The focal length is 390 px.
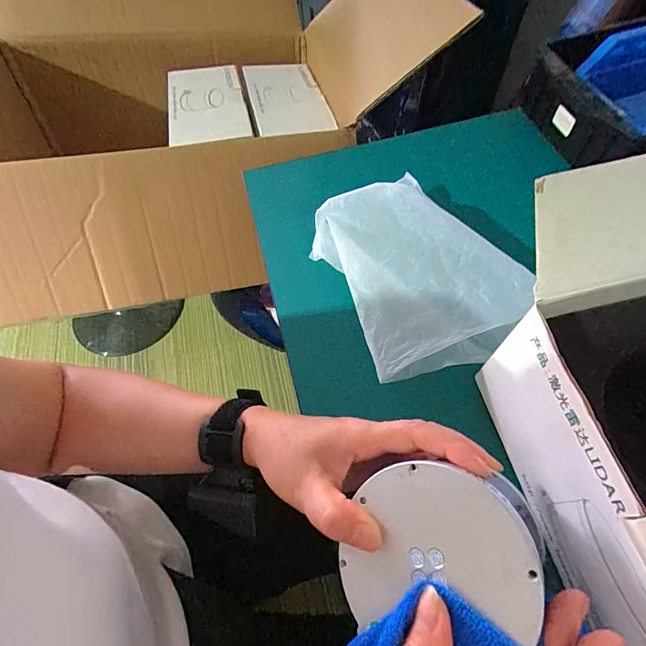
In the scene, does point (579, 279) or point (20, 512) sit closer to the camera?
point (20, 512)

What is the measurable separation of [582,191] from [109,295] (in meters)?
0.543

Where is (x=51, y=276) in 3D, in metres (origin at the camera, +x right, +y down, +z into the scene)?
(-0.359, -0.061, 0.515)

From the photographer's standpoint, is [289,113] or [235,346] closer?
[289,113]

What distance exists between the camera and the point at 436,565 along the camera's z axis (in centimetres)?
19.6

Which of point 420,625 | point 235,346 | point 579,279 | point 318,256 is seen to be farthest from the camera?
point 235,346

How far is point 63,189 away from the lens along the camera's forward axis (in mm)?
485

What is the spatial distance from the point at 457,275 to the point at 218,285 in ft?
1.157

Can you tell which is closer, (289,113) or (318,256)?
(318,256)

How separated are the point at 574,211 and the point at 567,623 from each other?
219 mm

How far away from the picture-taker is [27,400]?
0.956 feet

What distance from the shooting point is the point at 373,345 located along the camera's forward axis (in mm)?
346

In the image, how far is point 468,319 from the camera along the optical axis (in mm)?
337

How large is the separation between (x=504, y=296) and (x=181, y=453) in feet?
0.969

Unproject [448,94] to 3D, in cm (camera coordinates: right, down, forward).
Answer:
(24.8, -45.4, 77.3)

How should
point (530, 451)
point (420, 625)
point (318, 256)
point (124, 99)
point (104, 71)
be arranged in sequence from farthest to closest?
point (124, 99) → point (104, 71) → point (318, 256) → point (530, 451) → point (420, 625)

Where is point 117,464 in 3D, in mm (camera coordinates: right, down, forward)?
(-165, 114, 313)

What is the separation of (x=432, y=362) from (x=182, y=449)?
21.4 cm

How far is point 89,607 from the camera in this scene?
195 millimetres

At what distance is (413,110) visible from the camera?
30.75 inches

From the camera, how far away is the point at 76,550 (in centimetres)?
20.0

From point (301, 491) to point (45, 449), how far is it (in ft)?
0.692

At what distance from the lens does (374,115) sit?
0.769 metres
